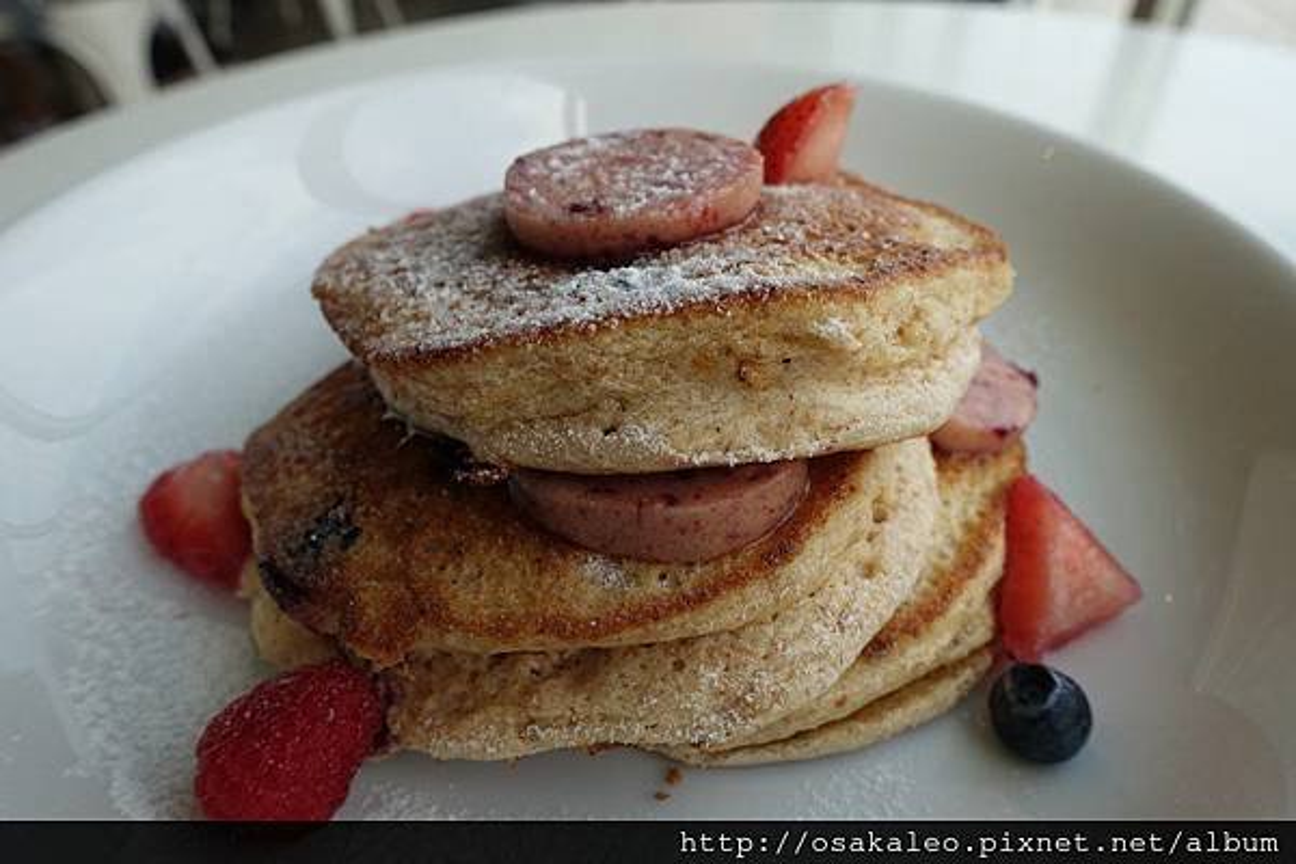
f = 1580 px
Question: How far is the stack of pancakes located at (640,398) from me, looking through this camera?
A. 451 mm
B. 963 mm
C. 211 mm
Answer: C

Question: How far off is the point at (396,597) from whoever took this picture?
A. 226 mm
B. 132 mm
Answer: A

Question: Give me the range from the camera to the blueberry located at (1040,713).
A. 103 mm
B. 227 mm
Answer: B

Question: What is the Euclidean distance between the sliced strawberry located at (1055,575) and the pancake located at (510,573)?
A. 86 mm
B. 52 mm
Answer: A

Question: The sliced strawberry located at (1055,575) is how far from the camera?
A. 76 mm
B. 247 mm
C. 137 mm
Answer: B

Question: Answer this for the image: the top pancake located at (677,333) closer to the camera than the point at (1223,545)?
A. No
B. Yes
Answer: B

Question: In this picture, how far from the camera is the pancake located at (510,573)?
A. 431 mm
B. 224 mm
Answer: B

